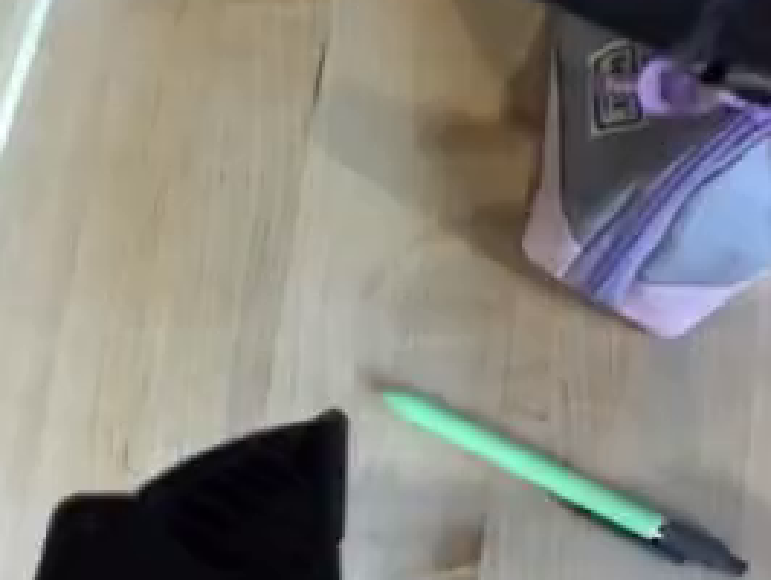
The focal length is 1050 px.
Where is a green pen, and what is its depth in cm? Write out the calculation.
Position in the image: (671, 535)
Edge pixels: (387, 402), (744, 571)
Apparent size = sqrt((744 - 387)^2 + (571 - 402)^2) = 395 px
Physical size ≈ 14.3 cm
Depth = focal length * physical size / apparent size = 1050 * 14.3 / 395 = 38.0 cm
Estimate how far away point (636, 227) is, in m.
0.34
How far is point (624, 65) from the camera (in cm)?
35.2
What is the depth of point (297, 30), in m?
0.44
